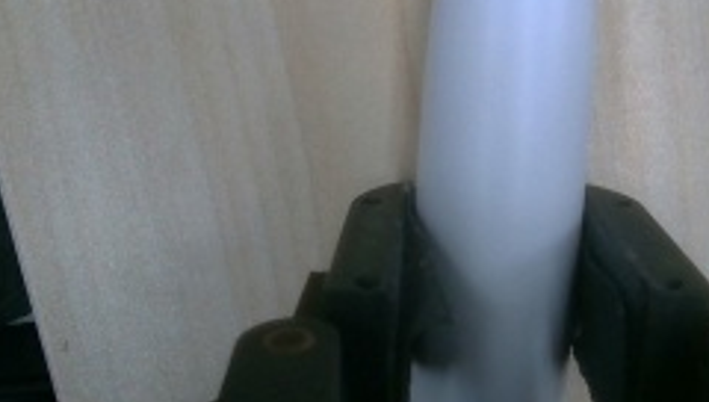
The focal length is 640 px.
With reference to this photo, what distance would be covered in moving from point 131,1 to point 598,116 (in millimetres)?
92

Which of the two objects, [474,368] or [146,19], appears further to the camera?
[146,19]

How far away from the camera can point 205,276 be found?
13.8 centimetres

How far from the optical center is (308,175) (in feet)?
0.430

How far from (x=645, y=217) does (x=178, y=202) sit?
9.0 centimetres

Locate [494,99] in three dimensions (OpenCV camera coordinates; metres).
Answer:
(0.019, -0.013, 0.083)

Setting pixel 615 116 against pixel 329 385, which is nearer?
pixel 329 385

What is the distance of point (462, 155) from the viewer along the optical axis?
8.5cm

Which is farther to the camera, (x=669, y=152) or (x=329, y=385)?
(x=669, y=152)

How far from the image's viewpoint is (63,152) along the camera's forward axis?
0.135 m

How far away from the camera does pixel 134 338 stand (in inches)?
5.60

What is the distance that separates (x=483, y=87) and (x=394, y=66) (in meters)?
0.045

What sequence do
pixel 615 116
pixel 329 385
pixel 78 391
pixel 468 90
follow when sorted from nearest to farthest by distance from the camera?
pixel 329 385 → pixel 468 90 → pixel 615 116 → pixel 78 391

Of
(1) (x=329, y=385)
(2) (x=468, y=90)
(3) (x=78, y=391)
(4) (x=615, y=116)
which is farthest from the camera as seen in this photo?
(3) (x=78, y=391)

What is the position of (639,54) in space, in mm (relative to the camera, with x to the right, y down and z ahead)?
(55, -28, 117)

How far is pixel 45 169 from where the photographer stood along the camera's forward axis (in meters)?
0.136

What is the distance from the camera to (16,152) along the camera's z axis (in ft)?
0.447

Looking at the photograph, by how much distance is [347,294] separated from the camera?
73 millimetres

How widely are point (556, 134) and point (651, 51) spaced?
1.92 inches

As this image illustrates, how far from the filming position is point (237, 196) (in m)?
0.133

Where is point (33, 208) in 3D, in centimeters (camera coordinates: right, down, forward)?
(-6.4, 0.1, 13.8)

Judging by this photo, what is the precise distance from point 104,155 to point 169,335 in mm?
40

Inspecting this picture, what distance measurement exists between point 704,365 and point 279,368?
47mm
